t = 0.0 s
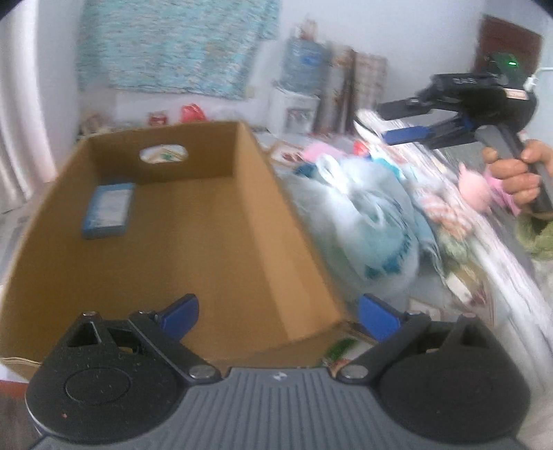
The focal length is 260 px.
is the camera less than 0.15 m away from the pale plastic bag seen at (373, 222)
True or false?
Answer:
False
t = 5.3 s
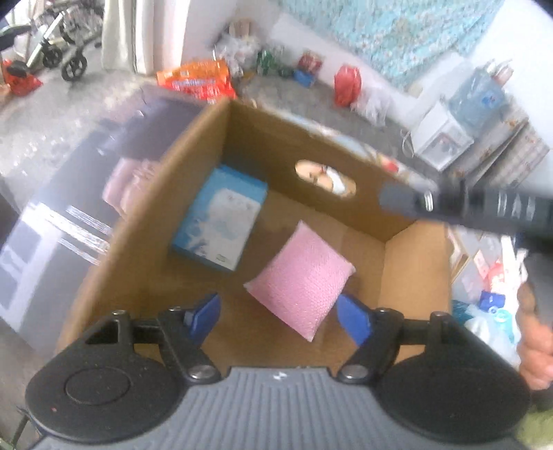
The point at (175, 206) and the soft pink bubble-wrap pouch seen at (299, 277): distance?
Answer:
About 0.146 m
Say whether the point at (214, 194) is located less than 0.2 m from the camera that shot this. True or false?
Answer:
False
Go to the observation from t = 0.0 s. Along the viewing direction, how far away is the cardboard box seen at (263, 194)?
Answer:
About 0.331 m
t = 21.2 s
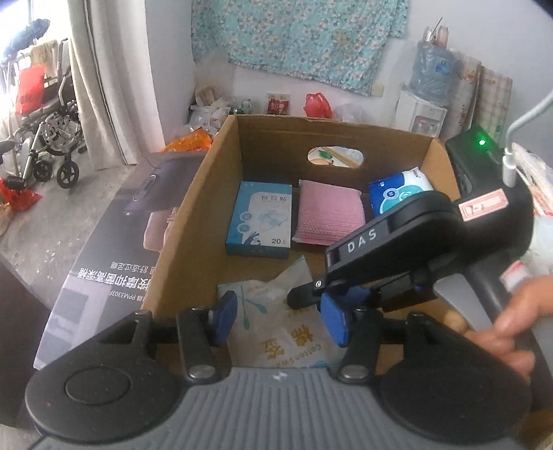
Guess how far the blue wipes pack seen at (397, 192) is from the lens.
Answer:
About 0.306 m
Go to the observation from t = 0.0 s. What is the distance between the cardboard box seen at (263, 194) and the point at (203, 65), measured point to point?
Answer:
About 1.623 m
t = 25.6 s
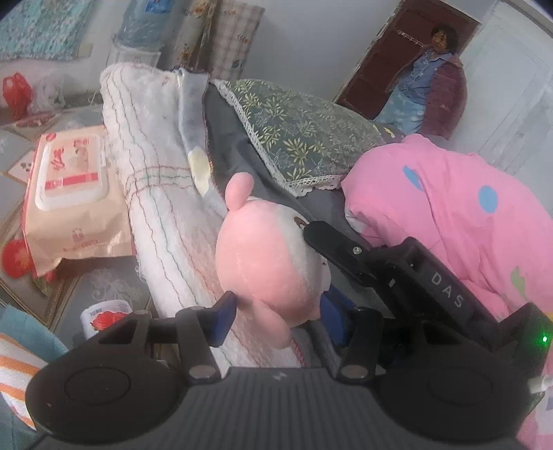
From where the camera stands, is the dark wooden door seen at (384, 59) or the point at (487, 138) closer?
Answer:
The point at (487, 138)
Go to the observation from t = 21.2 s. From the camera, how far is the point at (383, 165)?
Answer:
About 0.331 m
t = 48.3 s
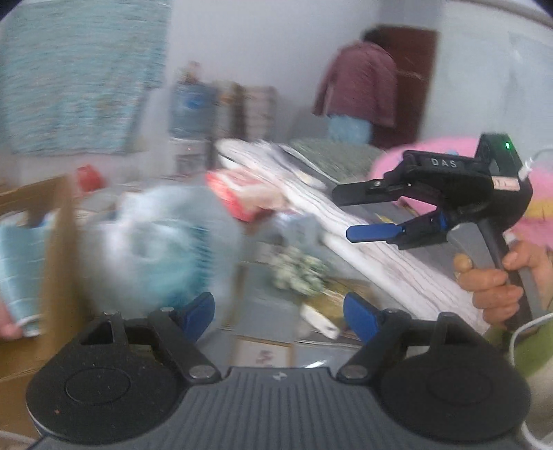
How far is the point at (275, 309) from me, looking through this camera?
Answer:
About 0.327 m
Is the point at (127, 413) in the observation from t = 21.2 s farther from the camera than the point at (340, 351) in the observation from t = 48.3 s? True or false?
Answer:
False
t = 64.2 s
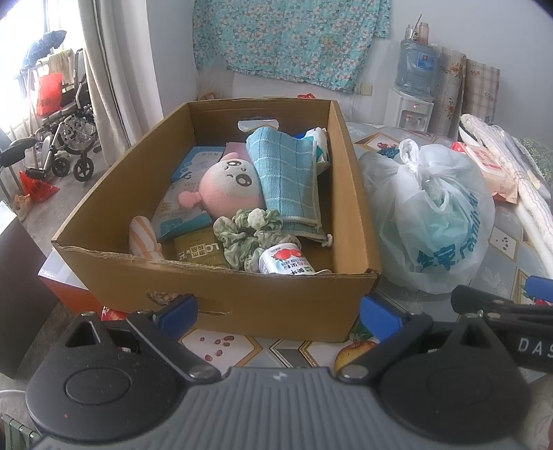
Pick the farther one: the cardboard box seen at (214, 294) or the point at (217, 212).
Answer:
The point at (217, 212)
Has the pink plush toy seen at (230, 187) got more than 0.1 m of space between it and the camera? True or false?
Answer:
True
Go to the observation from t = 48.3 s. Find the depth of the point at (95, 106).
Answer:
About 1.211 m
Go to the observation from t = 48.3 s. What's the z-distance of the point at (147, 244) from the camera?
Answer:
About 0.248 m
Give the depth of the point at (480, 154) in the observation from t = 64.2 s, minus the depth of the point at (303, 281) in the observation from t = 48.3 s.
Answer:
0.096 m
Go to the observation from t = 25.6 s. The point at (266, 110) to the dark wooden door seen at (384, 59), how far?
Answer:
About 2.310 m
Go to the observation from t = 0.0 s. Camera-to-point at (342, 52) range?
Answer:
About 1.441 m
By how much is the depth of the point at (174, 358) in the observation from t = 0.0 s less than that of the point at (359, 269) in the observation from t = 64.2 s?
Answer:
0.111 m
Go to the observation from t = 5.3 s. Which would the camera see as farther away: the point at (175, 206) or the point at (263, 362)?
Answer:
The point at (263, 362)
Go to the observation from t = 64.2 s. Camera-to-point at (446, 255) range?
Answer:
About 0.245 m
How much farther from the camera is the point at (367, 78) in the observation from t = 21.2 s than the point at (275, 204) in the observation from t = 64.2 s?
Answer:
1.119 m
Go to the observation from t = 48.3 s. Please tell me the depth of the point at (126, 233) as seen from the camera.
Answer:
About 0.244 m
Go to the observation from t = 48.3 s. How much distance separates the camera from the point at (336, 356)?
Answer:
About 0.275 m
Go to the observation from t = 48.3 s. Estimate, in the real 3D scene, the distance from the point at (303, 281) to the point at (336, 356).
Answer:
About 0.109 m
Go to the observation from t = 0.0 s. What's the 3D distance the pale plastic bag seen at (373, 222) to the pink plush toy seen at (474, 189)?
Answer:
About 0.364 m
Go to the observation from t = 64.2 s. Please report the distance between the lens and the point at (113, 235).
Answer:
About 0.255 m
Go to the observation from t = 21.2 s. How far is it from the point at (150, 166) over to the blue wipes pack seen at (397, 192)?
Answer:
About 0.491 m
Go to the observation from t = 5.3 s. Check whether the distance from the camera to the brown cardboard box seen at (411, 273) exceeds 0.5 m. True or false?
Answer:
False
